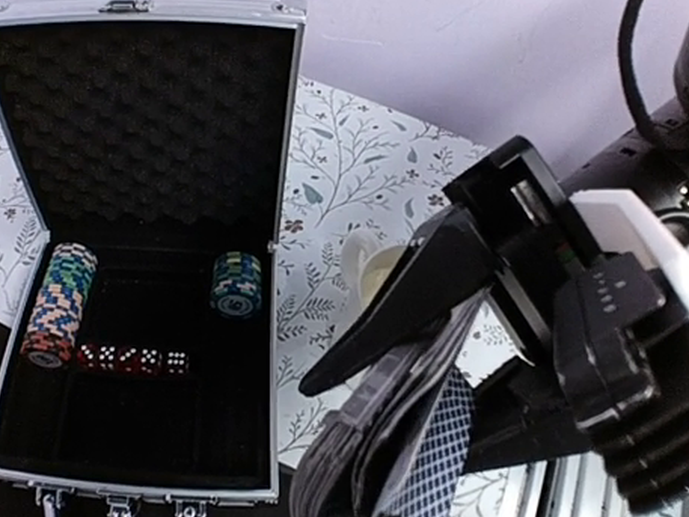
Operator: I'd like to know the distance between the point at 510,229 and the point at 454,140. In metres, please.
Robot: roughly 0.512 metres
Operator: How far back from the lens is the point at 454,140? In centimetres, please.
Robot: roughly 63.5 centimetres
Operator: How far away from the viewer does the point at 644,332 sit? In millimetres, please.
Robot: roughly 71 millimetres
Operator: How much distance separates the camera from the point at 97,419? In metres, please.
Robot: roughly 0.323 metres
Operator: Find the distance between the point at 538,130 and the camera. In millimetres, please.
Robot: roughly 662 millimetres
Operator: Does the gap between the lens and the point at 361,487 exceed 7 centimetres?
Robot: yes
